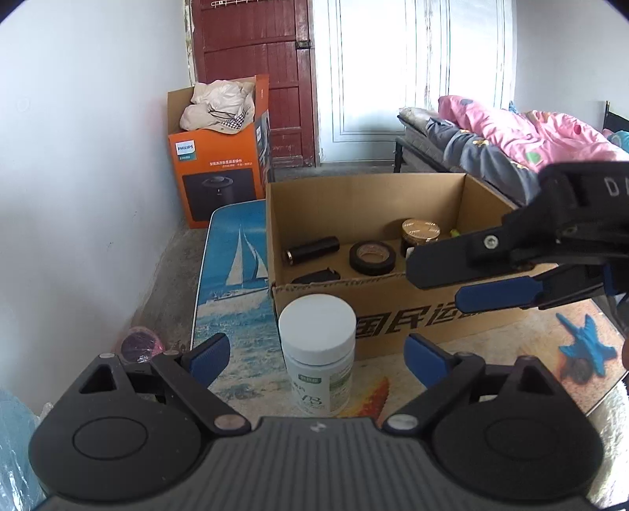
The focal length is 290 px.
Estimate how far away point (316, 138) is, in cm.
200.2
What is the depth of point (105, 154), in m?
0.784
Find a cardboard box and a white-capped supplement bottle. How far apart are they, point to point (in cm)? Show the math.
Cardboard box: at (393, 315), depth: about 24.8 cm
White-capped supplement bottle: at (317, 354), depth: about 17.7 cm
Gap across the image: about 6.8 cm
Depth gap = 24.8 - 17.7 = 7.1 cm
Total distance = sqrt(gap across the image^2 + depth gap^2) = sqrt(6.8^2 + 7.1^2) = 9.8 cm
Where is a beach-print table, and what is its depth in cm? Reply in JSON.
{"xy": [236, 275], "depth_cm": 40.7}
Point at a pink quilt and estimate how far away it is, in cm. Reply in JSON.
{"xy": [531, 138], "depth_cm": 72.2}
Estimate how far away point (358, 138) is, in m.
2.035
